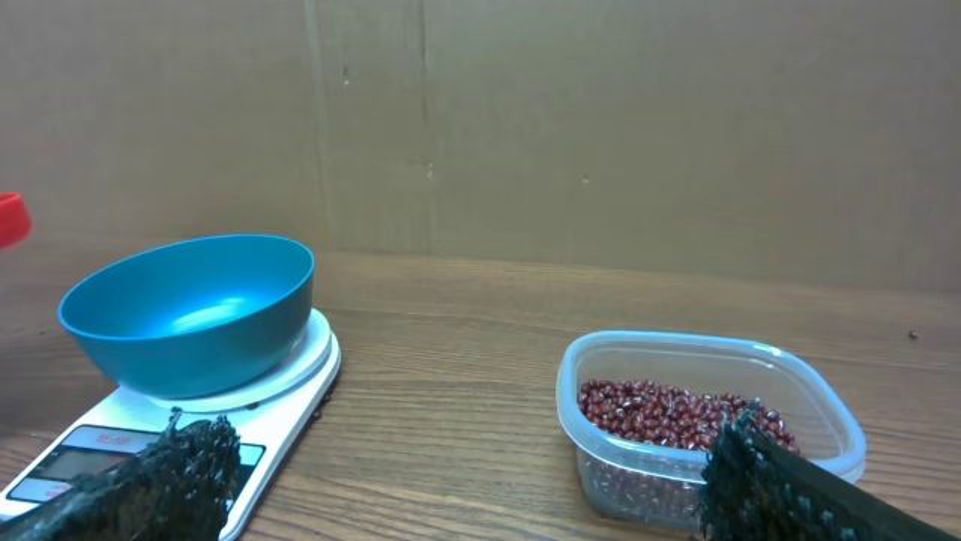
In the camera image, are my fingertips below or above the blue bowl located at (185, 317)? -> below
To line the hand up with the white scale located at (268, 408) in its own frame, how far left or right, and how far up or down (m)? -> left 0.150 meters and down 0.163 meters
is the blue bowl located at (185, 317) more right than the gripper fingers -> no
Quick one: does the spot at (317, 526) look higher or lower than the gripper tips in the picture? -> lower
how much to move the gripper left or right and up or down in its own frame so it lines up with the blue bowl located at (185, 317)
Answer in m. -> left 0.250 meters and down 0.139 meters
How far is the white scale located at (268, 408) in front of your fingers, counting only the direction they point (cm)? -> 20.1 centimeters
